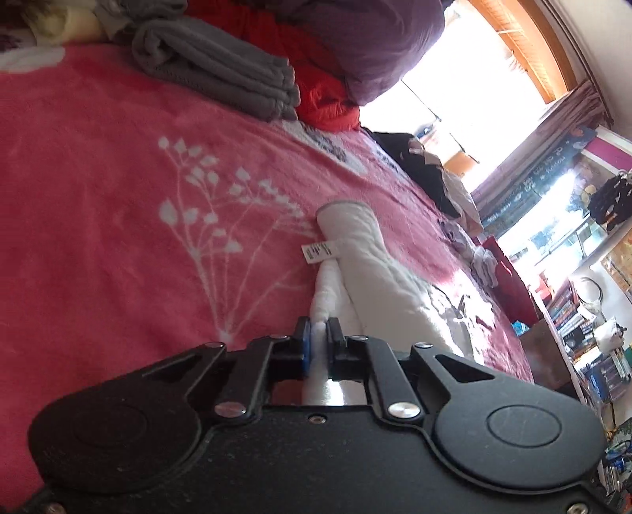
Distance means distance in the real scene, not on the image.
spatial distance point (220,176) to point (547,354):
158.6cm
point (547,354) z-depth:
106.6cm
point (497,354) / point (461,115) distance:
347.2cm
camera range gap point (461,115) over point (135,204):
284.9cm
point (295,411) z distance from camera:
6.2cm
